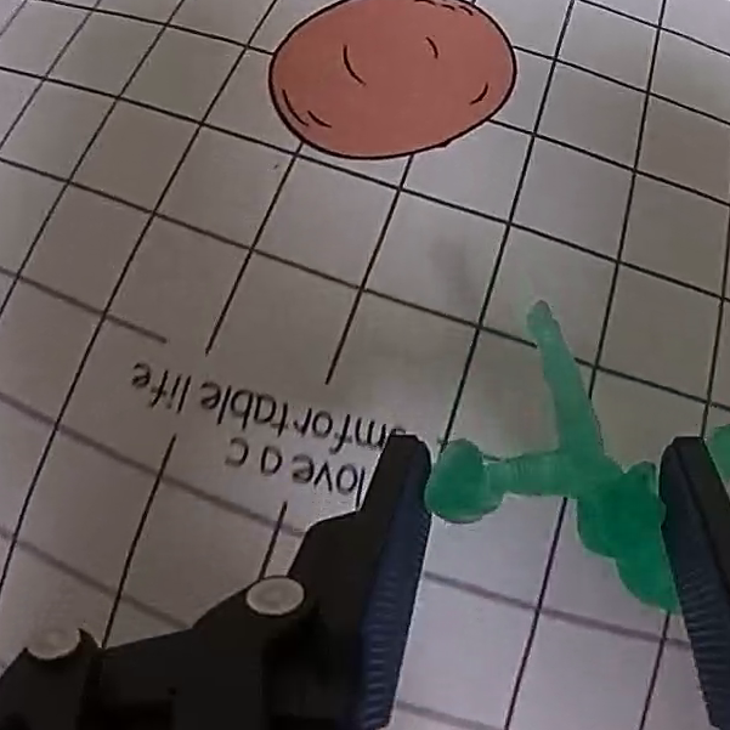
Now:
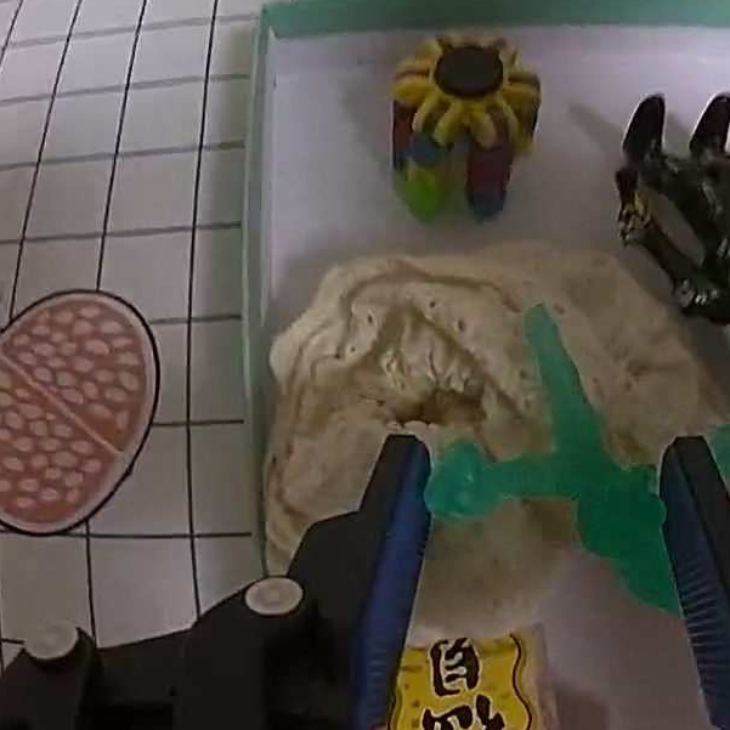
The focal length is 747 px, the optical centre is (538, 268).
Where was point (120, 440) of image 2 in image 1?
out of view
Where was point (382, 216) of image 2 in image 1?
out of view
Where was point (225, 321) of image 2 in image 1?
out of view
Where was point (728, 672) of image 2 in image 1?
on the gripper
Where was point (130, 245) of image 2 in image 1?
out of view
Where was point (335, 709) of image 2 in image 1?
on the gripper
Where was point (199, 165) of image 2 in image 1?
out of view
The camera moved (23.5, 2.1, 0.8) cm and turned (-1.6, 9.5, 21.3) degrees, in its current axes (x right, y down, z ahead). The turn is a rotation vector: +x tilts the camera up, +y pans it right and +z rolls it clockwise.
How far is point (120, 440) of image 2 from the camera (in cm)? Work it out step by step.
Match in image 1: out of view, so can't triangulate
Estimated depth ~ 16.9 cm
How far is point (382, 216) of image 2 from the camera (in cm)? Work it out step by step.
Match in image 1: out of view, so can't triangulate
Estimated depth ~ 20.8 cm
